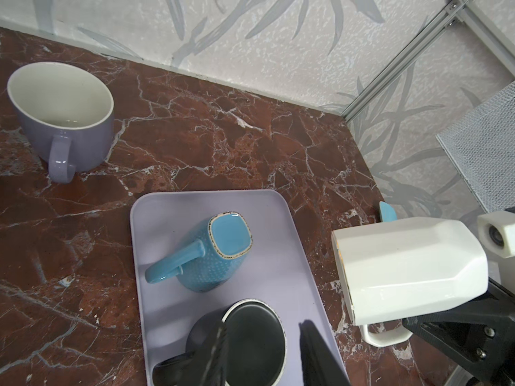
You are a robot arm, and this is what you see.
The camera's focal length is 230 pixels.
Prompt: In the camera's image, would moving the handle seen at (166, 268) straight to the left head it toward the lilac mug?
Response: Yes

Prompt: If the next step is grabbing the handle, which way, left or right in the camera image, should the gripper head?
Response: Left

Prompt: Suppose the lilac mug gets nudged to the left in the picture; would it end up more centred?
Response: No

